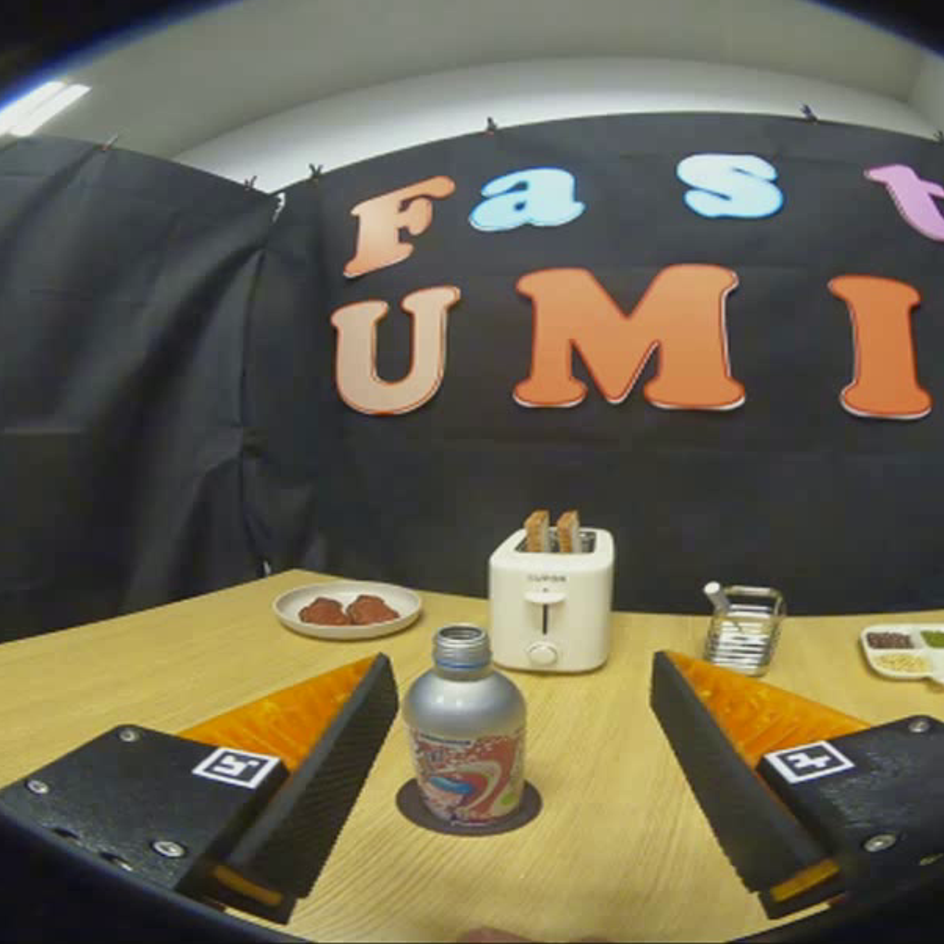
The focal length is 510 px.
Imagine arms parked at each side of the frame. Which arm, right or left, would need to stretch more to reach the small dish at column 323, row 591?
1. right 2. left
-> 1
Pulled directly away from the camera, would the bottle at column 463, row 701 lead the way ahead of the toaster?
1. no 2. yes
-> 1
